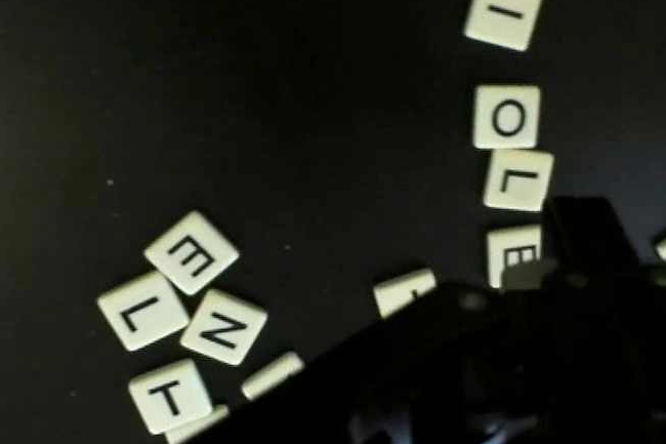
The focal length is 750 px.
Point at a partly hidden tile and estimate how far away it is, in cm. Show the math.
Position in the image: (142, 310)
Edges: (111, 326), (176, 294)
Span in pixels = √((176 − 111)² + (326 − 294)²) = 72 px
Physical span ≈ 2.0 cm
Distance from the camera = focal length × physical span / span in pixels = 750 × 2.0 / 72 = 20.8 cm
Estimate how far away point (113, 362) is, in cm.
22.2
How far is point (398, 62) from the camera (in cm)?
21.8
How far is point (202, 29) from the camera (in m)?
0.203
